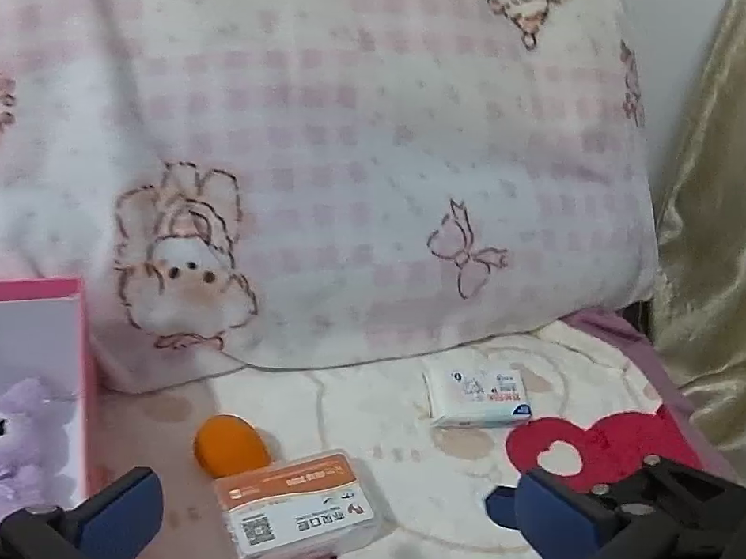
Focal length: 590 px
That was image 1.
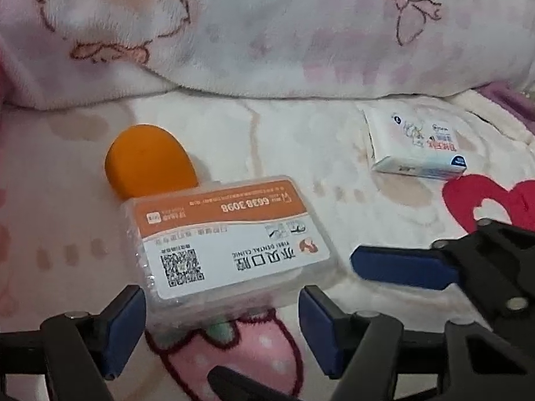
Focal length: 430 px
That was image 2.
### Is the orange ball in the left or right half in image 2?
Left

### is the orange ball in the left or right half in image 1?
Left

